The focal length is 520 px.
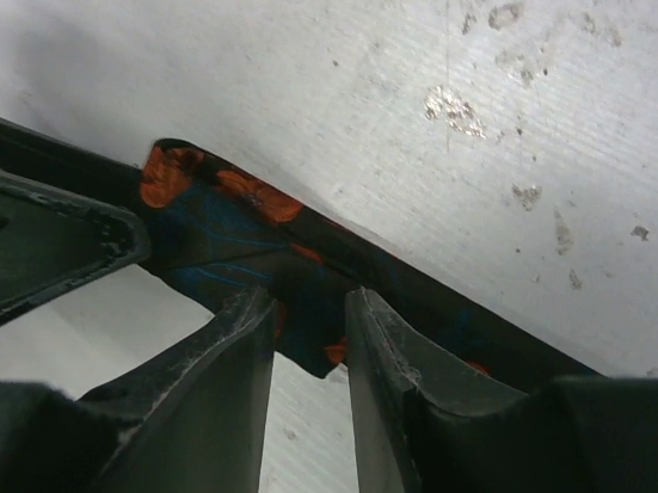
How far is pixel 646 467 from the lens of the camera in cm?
3.1

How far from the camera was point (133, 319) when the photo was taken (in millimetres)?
224

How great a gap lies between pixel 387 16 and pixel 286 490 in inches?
7.01

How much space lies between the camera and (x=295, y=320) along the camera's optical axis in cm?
16.2

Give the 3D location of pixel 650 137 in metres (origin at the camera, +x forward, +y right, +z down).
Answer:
(0.147, 0.091, -0.031)

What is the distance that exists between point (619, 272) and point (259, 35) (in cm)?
14.5

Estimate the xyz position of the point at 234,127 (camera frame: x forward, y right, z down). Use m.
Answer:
(0.197, -0.036, -0.046)

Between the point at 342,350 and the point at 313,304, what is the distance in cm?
1.8

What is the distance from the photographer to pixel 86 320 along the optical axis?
0.235m

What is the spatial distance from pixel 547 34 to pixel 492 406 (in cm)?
13.0

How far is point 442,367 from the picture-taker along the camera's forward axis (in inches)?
3.42

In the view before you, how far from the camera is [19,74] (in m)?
0.238

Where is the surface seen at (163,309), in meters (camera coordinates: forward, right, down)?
(0.217, -0.070, 0.027)

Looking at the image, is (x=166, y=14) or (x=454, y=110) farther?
(x=166, y=14)

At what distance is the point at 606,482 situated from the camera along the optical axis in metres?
0.030

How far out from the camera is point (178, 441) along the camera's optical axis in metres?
0.052

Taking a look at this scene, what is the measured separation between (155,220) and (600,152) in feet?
0.455

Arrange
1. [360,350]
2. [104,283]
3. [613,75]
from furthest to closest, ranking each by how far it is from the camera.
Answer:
[104,283] > [613,75] > [360,350]

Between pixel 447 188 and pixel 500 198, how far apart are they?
0.017m

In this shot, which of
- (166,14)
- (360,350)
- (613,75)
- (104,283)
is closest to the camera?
(360,350)

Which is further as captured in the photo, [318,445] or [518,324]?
[318,445]

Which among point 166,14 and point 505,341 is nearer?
point 505,341

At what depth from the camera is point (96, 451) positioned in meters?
0.041
